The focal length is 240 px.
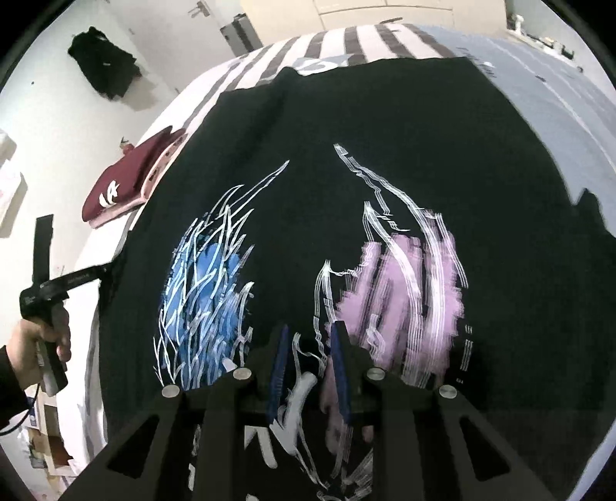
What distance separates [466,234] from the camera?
0.486 feet

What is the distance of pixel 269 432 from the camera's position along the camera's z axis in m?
0.129

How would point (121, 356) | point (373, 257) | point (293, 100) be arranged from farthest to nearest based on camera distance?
point (293, 100) > point (121, 356) > point (373, 257)

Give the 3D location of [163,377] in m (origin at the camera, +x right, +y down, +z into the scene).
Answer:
(-0.134, 0.100, 0.176)

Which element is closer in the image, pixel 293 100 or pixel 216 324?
pixel 216 324

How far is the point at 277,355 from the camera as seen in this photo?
3.83 inches

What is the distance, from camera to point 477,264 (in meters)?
0.138

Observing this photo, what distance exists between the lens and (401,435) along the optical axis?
52 mm

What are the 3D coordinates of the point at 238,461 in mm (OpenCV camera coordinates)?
(-19, 52, 47)

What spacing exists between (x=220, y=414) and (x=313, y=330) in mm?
101

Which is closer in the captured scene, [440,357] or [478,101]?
[440,357]

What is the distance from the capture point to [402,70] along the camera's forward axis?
0.852ft

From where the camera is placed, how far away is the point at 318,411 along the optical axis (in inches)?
5.26

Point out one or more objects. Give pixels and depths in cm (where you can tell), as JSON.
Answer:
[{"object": "dark garment", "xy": [103, 65]}, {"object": "folded maroon garment", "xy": [115, 185], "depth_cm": 32.9}, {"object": "black T-shirt", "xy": [385, 115], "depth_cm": 22.2}]

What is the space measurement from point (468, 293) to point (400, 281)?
50mm

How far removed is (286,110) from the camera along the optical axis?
28.1cm

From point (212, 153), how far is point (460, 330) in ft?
1.103

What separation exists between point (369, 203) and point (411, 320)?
0.315 ft
